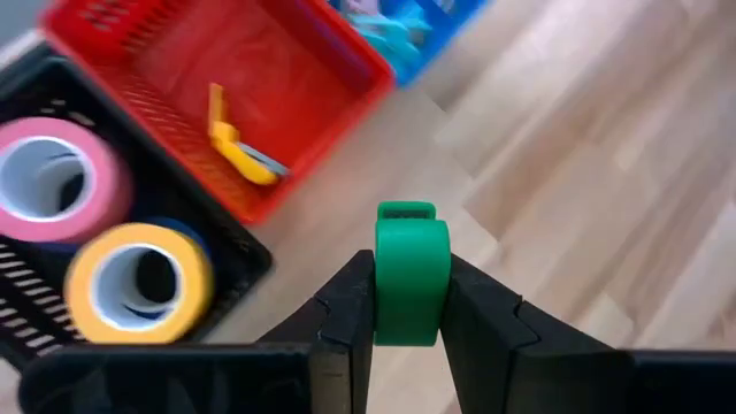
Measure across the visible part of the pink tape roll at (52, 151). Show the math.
Real span ≈ 6.0 cm
Edge pixels: (66, 121), (66, 242)
Apparent span = 242 - 121 = 121 px
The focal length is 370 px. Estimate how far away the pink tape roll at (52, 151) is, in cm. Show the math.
Distance = focal length × real span / apparent span = 370 × 6.0 / 121 = 18.3 cm
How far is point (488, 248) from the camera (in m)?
0.269
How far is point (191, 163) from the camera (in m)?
0.191
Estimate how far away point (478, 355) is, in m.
0.072
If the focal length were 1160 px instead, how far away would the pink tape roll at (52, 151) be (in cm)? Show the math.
Distance = focal length × real span / apparent span = 1160 × 6.0 / 121 = 57.5 cm
